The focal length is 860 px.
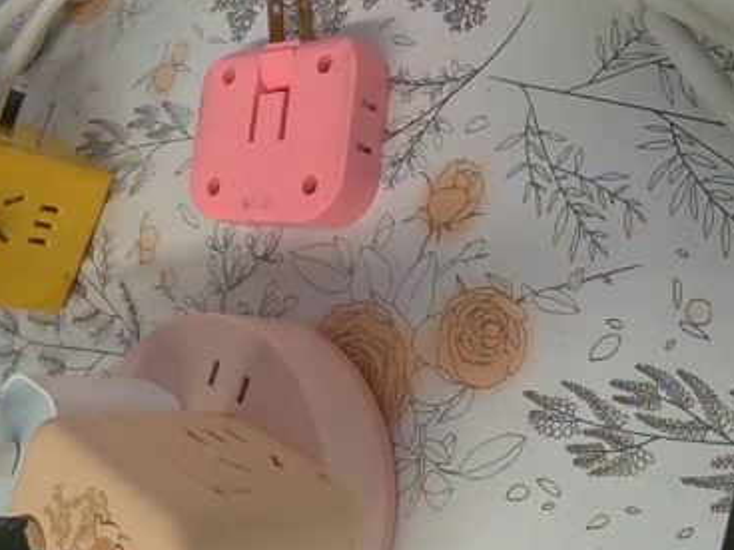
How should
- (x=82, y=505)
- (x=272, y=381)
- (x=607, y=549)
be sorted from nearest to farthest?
1. (x=82, y=505)
2. (x=607, y=549)
3. (x=272, y=381)

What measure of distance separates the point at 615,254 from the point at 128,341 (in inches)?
7.19

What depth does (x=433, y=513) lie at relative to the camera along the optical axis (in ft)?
0.741

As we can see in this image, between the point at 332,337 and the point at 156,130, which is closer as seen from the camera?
the point at 332,337

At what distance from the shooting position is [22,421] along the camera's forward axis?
0.722 feet

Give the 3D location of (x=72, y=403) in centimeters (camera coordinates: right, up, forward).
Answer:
(-7.3, -3.2, 21.5)

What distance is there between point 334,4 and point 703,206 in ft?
0.447

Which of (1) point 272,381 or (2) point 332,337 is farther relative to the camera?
(2) point 332,337

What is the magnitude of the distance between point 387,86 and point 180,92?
96mm

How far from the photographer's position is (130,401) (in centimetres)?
22.9

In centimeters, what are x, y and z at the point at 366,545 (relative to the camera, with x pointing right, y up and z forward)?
(0.0, -6.6, 21.2)

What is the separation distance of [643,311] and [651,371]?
1.4cm

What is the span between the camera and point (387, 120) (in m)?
0.252

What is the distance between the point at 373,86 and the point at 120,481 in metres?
0.133

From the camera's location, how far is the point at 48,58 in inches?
14.48

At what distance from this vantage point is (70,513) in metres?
0.176

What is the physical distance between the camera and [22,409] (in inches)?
8.70

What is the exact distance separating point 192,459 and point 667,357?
0.108 m

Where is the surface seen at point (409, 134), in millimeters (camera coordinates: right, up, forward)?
(13, 41, 247)

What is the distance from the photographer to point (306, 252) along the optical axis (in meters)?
0.265

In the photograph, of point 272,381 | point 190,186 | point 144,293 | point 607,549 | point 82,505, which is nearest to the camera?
point 82,505

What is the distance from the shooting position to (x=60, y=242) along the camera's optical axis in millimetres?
319

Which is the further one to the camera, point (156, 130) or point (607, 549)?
point (156, 130)
